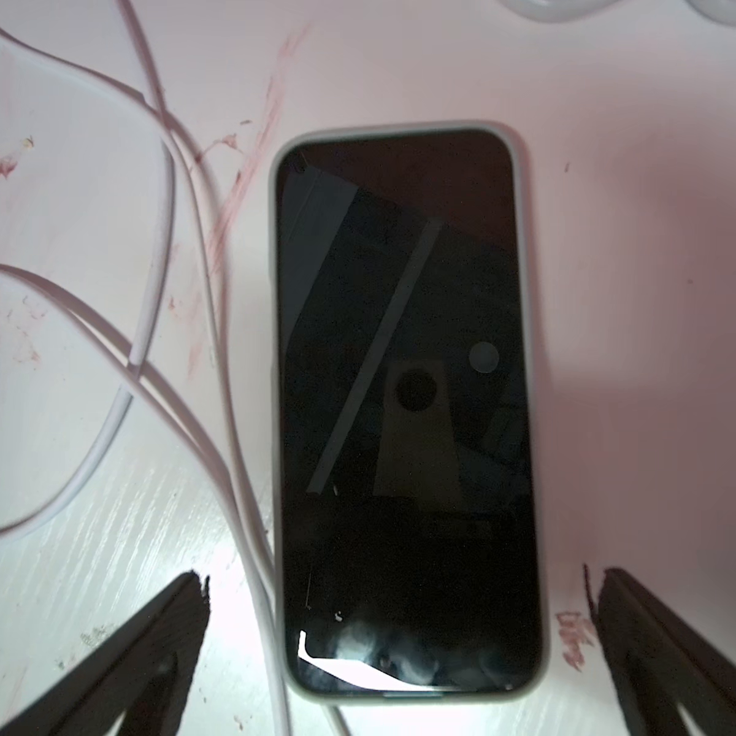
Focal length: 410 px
In the image from the wrist camera, what shift lines the gripper up on the phone at (408, 601)? -> right: 0.1 inches / down: 0.8 inches
how far forward along the approach axis is the phone at (408, 601) relative to the finger tips -> 0.5 inches
